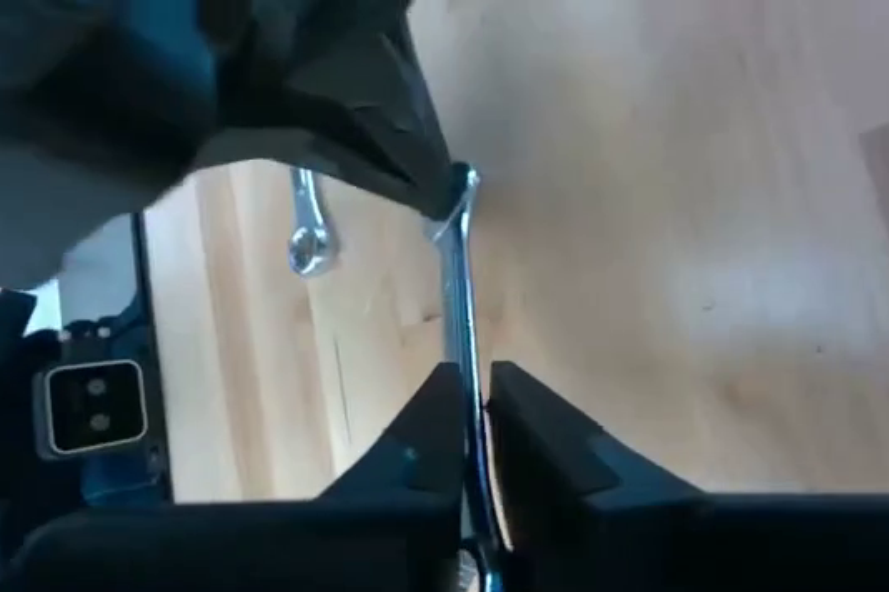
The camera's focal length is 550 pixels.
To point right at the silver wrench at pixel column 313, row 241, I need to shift 62 millimetres to the left and 2 millimetres up.
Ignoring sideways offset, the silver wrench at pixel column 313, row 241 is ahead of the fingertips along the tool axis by 107 millimetres.
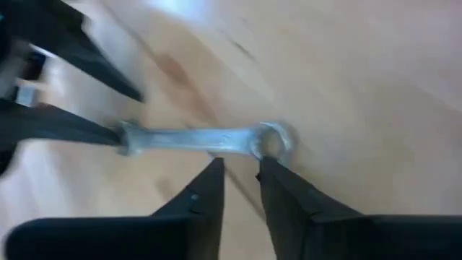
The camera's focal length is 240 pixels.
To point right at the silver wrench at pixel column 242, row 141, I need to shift 3 millimetres to the left and 5 millimetres up.
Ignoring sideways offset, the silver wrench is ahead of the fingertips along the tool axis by 21 millimetres.
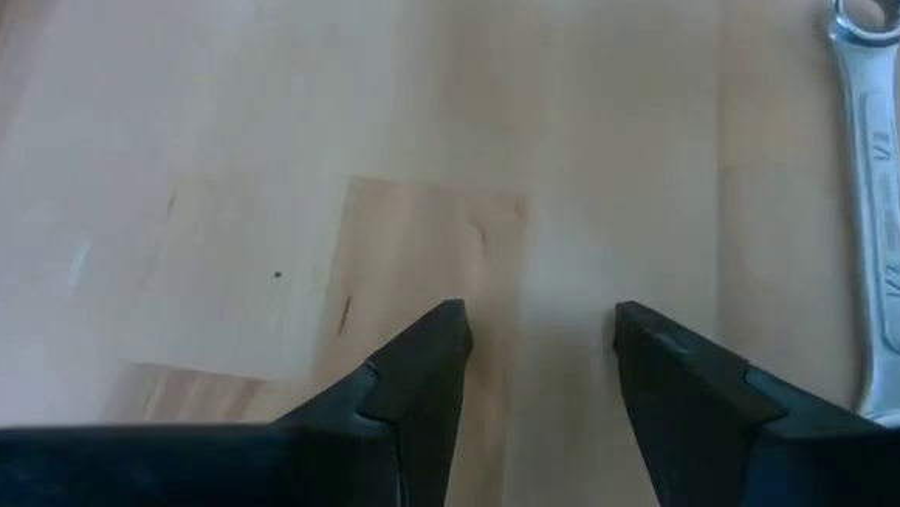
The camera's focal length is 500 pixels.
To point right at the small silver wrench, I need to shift 65 millimetres to the right and 6 millimetres down.
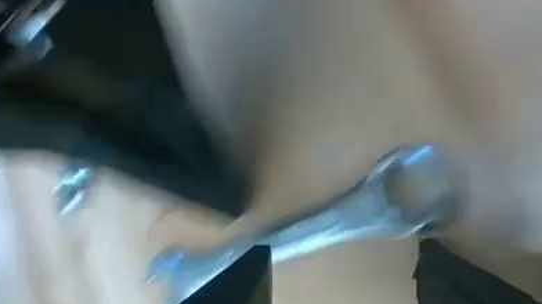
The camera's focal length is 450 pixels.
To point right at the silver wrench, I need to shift 10 millimetres to the right and 12 millimetres up.
